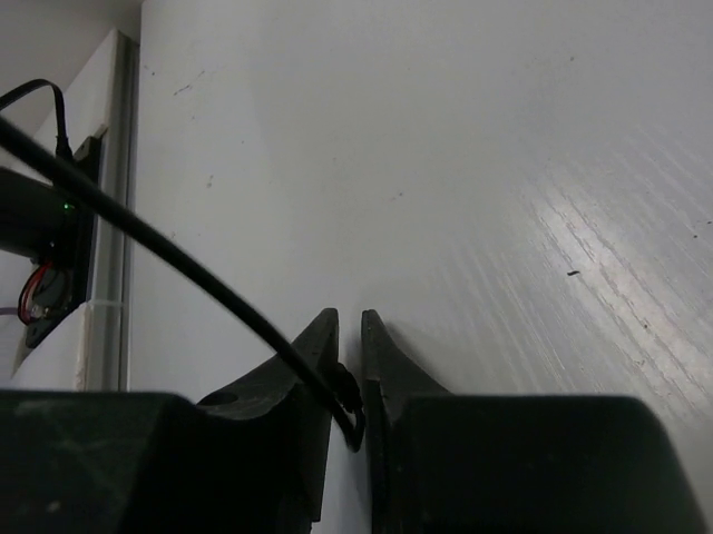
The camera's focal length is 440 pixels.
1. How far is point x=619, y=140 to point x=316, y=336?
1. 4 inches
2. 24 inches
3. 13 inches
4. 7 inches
1
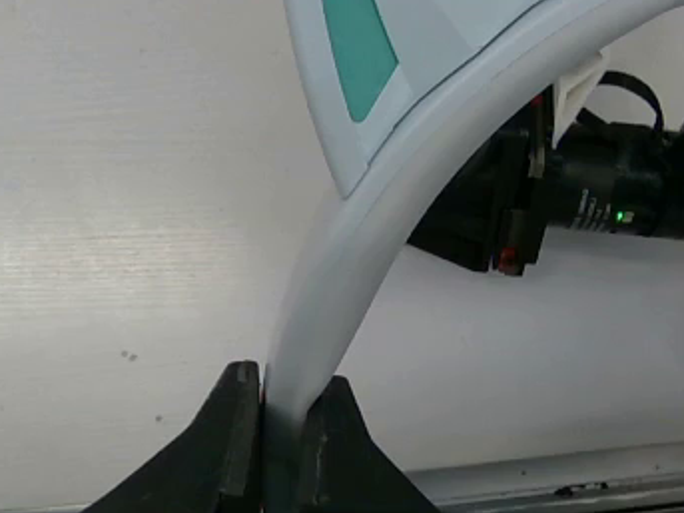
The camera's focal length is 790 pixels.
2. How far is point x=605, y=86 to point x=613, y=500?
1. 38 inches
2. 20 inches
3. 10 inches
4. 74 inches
3
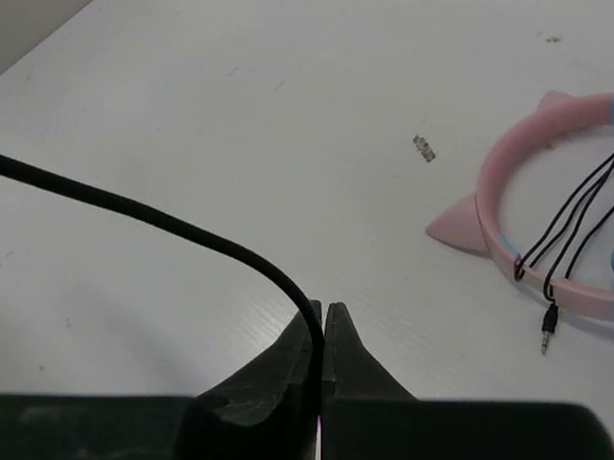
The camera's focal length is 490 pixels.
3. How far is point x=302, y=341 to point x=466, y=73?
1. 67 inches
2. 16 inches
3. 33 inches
2
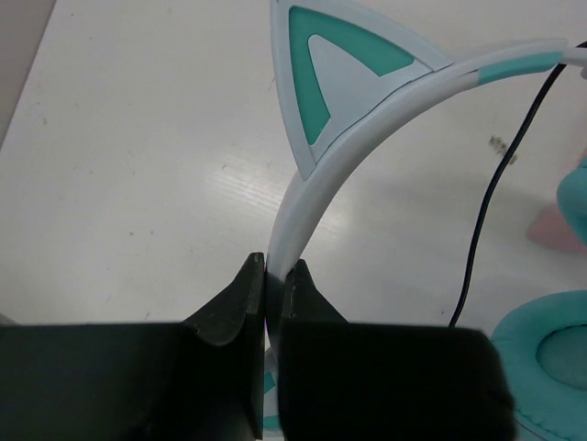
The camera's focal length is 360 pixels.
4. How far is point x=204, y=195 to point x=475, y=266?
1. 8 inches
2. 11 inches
2
